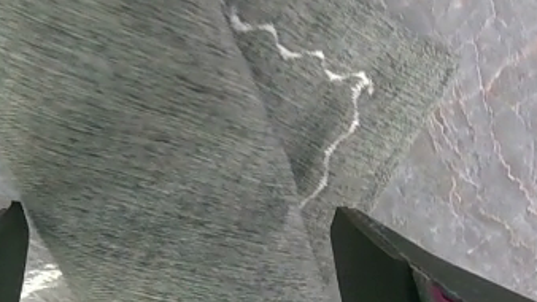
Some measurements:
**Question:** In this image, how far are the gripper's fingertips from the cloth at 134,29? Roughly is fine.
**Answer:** The fingertips are 0.05 m from the cloth at 134,29.

